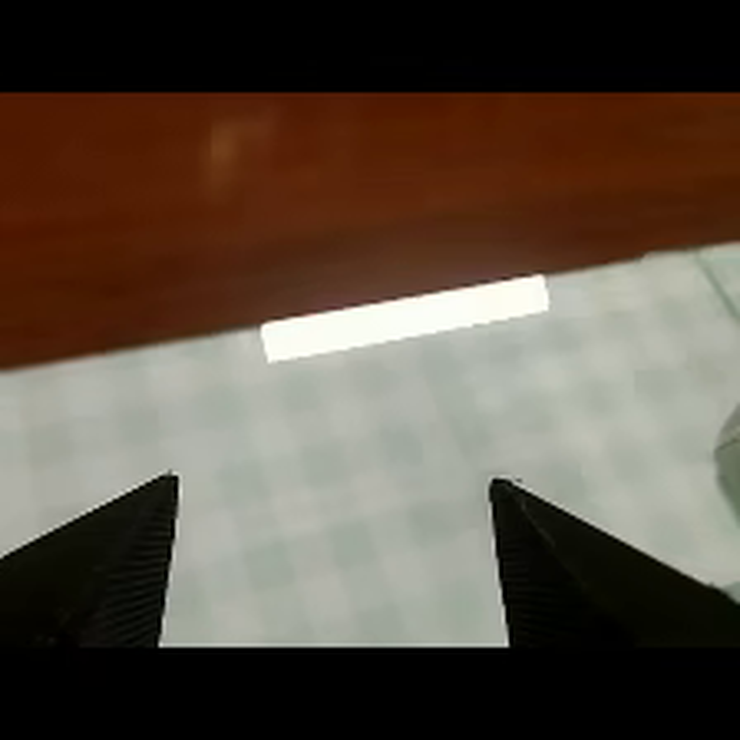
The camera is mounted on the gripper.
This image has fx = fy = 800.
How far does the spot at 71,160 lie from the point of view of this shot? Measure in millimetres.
807

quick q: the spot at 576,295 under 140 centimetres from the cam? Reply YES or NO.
YES

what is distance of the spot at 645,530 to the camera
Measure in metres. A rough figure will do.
0.75

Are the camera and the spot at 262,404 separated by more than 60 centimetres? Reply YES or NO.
YES

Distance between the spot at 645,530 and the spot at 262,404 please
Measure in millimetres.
382

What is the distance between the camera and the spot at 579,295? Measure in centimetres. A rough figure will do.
88

